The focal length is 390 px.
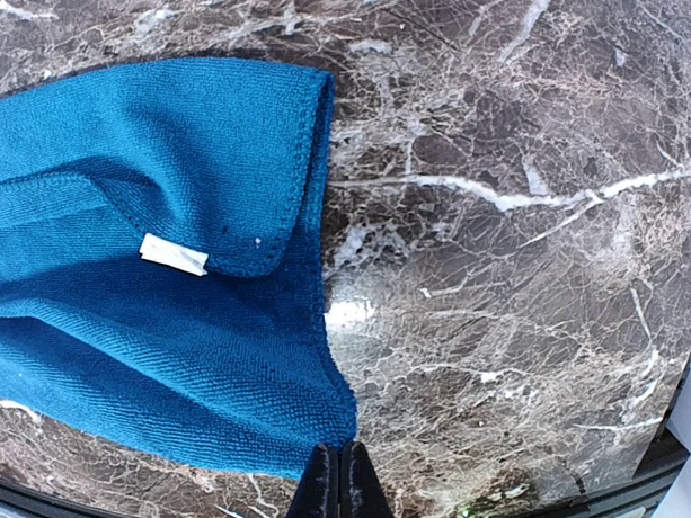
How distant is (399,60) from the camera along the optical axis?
13.0 cm

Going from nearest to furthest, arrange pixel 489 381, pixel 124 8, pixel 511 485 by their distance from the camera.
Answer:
1. pixel 124 8
2. pixel 489 381
3. pixel 511 485

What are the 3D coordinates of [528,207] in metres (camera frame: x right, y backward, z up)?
(0.076, -0.148, 0.021)

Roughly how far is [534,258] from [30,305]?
217 millimetres

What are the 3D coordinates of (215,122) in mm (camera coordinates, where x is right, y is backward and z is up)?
(-46, -128, 49)

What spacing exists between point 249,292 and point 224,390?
0.143ft

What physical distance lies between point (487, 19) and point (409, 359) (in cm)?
14.8

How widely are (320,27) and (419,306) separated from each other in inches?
4.65

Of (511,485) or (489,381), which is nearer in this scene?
(489,381)

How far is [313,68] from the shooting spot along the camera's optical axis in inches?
4.86

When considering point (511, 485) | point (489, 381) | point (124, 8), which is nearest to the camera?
point (124, 8)

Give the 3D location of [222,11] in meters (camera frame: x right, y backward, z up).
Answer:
(-0.046, -0.121, 0.094)

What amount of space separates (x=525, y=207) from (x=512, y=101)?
44 mm

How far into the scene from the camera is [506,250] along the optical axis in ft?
0.505

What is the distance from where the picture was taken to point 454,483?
0.198m

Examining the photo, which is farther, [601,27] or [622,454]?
[622,454]

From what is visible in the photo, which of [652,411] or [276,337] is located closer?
[276,337]

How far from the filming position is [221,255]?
0.443 ft

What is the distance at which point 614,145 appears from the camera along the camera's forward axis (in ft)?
0.460

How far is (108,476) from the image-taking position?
7.61 inches

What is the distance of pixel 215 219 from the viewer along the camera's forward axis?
5.27 inches

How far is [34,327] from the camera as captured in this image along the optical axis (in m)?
0.131

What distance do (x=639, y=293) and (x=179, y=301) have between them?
0.218 meters
